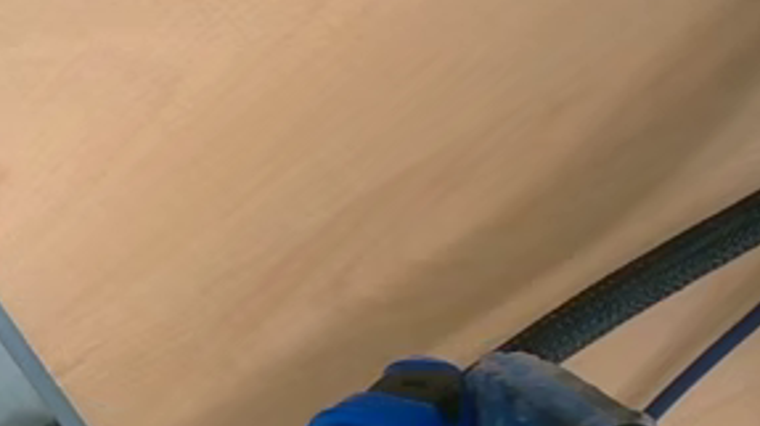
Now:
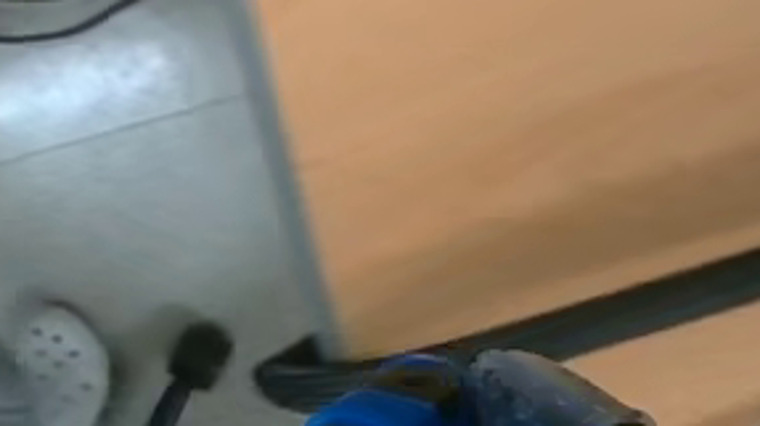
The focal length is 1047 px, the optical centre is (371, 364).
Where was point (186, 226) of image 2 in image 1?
hidden
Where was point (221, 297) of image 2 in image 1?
hidden
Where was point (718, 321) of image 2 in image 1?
hidden
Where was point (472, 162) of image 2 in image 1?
[225, 320]
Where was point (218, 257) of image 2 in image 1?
hidden
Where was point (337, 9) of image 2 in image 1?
[40, 215]
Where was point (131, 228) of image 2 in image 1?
out of view
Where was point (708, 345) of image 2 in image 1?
hidden
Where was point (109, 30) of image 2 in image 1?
out of view
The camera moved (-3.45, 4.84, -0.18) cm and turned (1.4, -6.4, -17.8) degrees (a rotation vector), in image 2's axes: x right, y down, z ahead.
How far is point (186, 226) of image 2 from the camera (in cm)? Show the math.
Match in image 1: hidden, so can't triangulate
Depth ≈ 110.9 cm
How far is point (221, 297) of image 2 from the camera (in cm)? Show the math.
Match in image 1: hidden, so can't triangulate
Depth ≈ 112.8 cm
